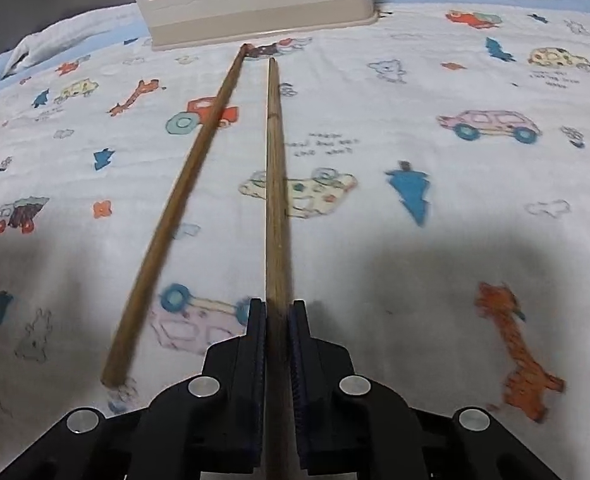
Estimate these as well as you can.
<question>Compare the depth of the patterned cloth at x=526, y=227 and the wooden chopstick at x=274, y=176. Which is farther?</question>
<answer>The wooden chopstick</answer>
